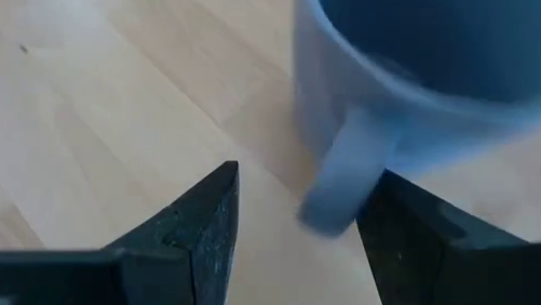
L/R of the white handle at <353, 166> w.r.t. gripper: right
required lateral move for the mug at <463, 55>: right
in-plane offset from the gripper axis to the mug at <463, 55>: 0.070 m to the right, then 0.029 m up
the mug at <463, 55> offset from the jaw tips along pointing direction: 0.045 m
